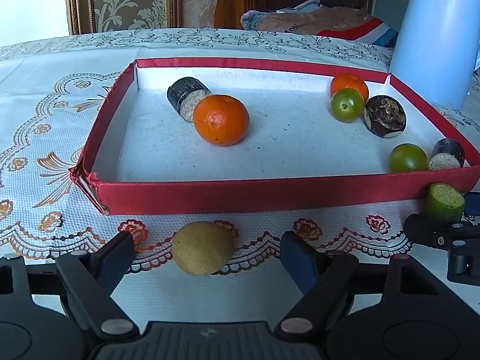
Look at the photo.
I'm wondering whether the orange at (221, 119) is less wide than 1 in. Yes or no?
No.
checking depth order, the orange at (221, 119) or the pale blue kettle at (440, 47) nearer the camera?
The orange.
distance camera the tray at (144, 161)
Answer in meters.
About 0.225 m.
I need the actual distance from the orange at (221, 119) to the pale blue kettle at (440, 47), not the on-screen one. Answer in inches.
About 14.8 in.
